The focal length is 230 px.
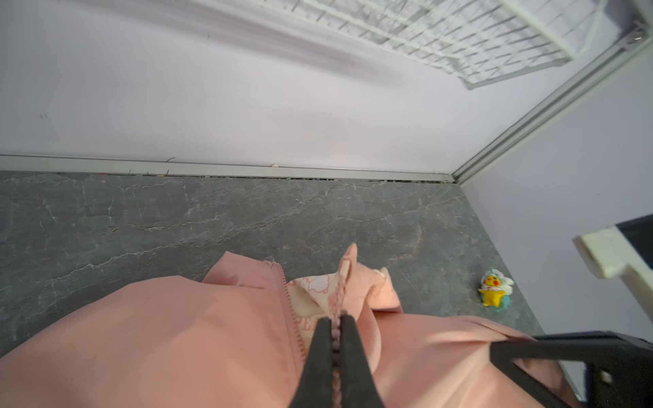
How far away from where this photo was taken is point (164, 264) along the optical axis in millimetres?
260

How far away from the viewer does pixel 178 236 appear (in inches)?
11.00

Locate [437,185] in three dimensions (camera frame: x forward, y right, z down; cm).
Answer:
(56.8, 26.4, -3.4)

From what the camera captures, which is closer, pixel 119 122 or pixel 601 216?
pixel 119 122

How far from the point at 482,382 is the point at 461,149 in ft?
1.632

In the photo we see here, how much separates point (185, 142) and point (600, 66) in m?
0.717

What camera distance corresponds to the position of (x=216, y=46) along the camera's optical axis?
9.41 inches

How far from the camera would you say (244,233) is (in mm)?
313

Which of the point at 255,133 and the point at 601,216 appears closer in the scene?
the point at 255,133

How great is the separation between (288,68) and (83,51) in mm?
191

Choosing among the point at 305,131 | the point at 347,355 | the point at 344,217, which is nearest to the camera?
the point at 347,355

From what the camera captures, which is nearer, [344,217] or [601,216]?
[344,217]

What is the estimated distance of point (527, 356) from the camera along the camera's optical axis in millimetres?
168

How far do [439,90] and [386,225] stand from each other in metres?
0.232

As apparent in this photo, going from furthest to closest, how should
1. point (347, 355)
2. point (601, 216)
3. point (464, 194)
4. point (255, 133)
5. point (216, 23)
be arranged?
point (464, 194), point (601, 216), point (255, 133), point (216, 23), point (347, 355)

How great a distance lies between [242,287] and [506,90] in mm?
535

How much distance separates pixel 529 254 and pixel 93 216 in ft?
2.510

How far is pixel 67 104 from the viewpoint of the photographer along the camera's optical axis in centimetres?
24.3

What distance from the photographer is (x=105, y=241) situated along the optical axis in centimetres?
24.8

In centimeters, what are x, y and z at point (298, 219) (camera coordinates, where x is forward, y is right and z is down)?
(35.8, -5.0, 2.8)

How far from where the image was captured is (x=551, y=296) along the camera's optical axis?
1.585 feet

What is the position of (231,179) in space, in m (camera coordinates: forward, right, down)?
(0.344, -0.148, -0.029)

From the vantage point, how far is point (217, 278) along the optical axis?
25.8 cm
